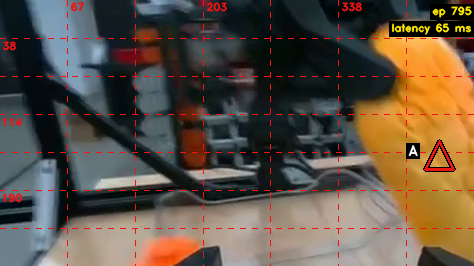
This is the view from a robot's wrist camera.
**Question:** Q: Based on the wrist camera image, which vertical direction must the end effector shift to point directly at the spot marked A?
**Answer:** up

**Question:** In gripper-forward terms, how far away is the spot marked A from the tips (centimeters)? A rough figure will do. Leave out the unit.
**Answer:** 7

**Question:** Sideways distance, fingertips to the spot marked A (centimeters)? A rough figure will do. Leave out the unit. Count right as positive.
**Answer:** 6

